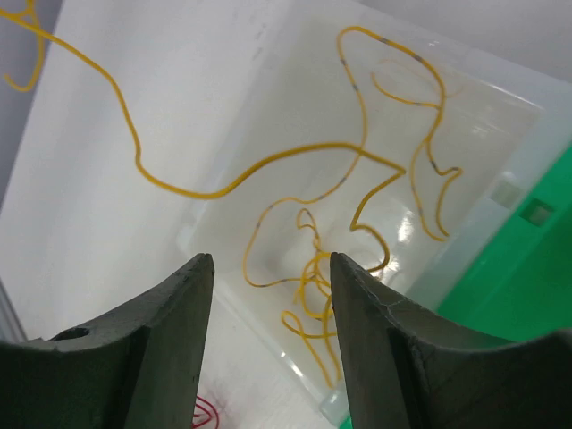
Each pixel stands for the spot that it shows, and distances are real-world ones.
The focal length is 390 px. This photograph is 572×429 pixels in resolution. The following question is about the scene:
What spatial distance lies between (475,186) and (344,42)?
0.310 feet

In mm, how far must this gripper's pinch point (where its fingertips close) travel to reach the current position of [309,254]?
99

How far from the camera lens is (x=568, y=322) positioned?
6.78 inches

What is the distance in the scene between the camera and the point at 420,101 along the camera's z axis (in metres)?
0.211

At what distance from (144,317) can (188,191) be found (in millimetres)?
245

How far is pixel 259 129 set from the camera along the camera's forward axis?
19.2cm

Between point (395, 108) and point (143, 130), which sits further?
point (143, 130)

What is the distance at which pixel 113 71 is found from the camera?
1.278 ft

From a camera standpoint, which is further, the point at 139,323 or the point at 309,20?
the point at 309,20

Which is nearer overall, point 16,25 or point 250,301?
point 250,301

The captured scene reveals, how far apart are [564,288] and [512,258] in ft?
0.261

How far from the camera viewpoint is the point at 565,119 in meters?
0.114

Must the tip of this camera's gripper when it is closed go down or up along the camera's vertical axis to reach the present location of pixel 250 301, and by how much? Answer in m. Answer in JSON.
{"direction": "down", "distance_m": 0.034}

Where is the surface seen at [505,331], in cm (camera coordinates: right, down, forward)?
(10.4, 5.5, 18.5)

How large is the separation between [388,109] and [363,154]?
0.093 feet

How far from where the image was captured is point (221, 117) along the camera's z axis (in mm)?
301

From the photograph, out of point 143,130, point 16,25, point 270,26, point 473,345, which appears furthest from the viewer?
point 16,25

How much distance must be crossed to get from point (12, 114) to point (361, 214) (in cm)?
54.4

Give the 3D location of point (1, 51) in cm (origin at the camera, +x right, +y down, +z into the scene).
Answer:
(-36.6, -21.0, 48.0)

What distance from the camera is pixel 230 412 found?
0.934ft

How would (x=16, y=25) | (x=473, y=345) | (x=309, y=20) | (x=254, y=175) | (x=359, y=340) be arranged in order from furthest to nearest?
(x=16, y=25)
(x=254, y=175)
(x=309, y=20)
(x=359, y=340)
(x=473, y=345)

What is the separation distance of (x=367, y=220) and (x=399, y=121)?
58 millimetres

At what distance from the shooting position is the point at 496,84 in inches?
4.92

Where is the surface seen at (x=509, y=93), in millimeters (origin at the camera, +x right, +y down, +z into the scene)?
(70, -38, 123)

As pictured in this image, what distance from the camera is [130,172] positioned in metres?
0.367

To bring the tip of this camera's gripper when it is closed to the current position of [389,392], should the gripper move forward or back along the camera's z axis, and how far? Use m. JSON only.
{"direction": "back", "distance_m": 0.074}

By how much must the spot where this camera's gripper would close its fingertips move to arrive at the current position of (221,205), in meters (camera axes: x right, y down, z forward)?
(-0.028, -0.022, 0.055)
